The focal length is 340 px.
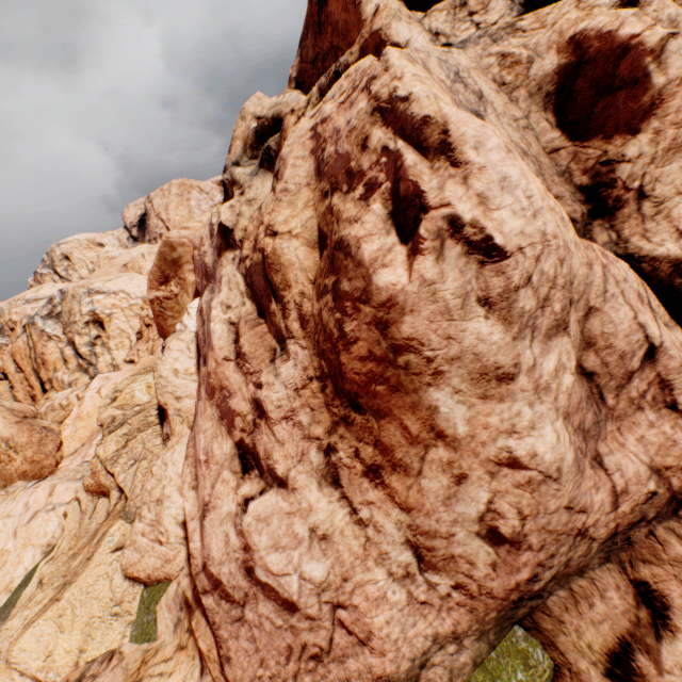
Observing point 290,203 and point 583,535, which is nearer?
point 583,535

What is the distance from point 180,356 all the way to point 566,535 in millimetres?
6804

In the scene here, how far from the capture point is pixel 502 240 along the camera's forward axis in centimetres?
243

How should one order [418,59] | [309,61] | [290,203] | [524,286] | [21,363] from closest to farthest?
[524,286]
[418,59]
[290,203]
[309,61]
[21,363]

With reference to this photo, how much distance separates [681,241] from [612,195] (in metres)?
0.77

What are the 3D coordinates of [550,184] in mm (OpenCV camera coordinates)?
(2224, -1658, 3621)

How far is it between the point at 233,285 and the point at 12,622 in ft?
29.3

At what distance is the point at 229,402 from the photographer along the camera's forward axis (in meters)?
4.39

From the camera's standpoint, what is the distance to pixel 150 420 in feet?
26.1

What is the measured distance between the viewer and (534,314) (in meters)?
2.54

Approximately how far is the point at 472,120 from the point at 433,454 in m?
2.68

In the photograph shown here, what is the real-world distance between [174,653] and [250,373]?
4485 mm

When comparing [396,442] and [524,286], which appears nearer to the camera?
[524,286]

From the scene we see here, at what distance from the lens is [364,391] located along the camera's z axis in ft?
9.89

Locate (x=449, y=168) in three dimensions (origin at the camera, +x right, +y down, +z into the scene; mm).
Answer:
(816, -1298, 2572)

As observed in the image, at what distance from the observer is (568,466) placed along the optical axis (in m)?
2.67

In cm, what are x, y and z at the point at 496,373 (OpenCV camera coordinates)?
(117, 24, 257)

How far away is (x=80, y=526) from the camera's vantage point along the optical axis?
26.4ft

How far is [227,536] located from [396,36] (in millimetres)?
6778

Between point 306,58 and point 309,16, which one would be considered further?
point 306,58

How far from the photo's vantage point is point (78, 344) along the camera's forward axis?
1529 inches

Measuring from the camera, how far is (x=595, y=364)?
2.95m

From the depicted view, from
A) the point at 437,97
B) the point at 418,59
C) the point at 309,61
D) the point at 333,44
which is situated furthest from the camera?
the point at 309,61
